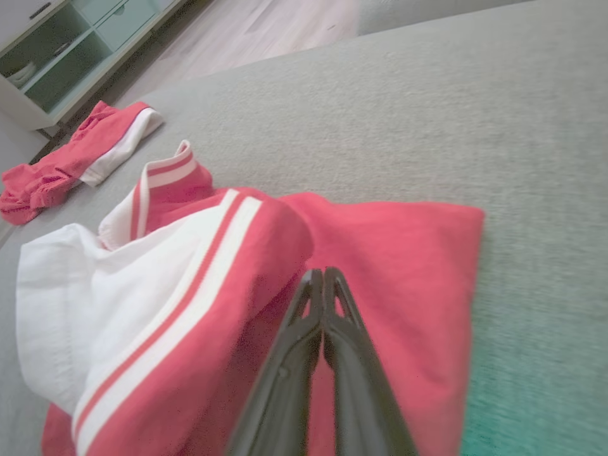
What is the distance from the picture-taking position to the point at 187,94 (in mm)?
411

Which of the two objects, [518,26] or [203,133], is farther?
[203,133]

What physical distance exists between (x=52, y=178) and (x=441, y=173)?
435 millimetres

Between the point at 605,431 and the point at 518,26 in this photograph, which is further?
the point at 518,26

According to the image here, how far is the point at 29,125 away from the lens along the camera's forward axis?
1.82 metres

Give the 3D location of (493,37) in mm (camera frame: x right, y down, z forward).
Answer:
(133, -134, 219)

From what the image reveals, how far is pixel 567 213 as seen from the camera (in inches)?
4.90

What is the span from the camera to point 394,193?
16.8cm

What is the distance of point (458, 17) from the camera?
0.850 ft

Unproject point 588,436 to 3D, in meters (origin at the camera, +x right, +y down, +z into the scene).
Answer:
(0.090, 0.066, 0.086)

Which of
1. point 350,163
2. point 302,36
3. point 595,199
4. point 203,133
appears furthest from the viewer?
point 302,36

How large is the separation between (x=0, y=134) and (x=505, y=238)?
2472mm

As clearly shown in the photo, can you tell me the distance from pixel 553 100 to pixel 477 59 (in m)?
0.07

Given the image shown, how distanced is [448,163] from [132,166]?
31.8cm

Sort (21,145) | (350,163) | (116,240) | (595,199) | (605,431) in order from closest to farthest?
(605,431) < (595,199) < (116,240) < (350,163) < (21,145)

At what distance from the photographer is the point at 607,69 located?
159 mm

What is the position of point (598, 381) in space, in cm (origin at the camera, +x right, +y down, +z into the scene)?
(9.8, 5.1, 9.2)

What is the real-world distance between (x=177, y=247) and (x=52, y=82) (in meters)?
2.28

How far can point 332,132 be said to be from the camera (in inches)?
8.73

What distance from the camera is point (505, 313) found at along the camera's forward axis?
11.4cm

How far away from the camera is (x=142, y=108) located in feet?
1.21

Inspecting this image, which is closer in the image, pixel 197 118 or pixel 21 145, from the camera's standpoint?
pixel 197 118

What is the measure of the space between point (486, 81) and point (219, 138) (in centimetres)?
21.3
